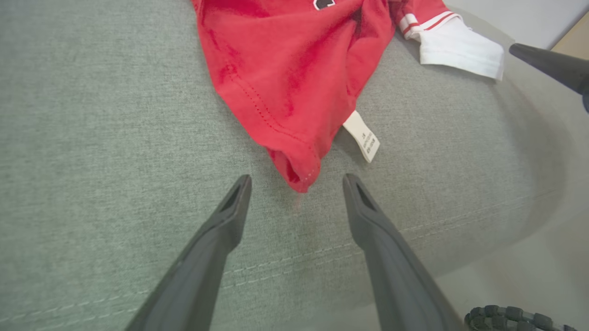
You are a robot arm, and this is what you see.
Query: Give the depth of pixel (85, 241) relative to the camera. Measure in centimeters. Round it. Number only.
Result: 10
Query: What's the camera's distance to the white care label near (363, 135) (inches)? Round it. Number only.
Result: 6
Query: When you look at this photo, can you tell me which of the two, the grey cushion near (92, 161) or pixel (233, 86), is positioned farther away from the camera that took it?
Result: pixel (233, 86)
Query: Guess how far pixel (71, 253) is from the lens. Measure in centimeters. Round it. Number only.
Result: 10
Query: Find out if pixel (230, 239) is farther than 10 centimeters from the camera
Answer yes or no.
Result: no
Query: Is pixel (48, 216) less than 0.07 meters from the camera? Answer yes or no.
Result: no
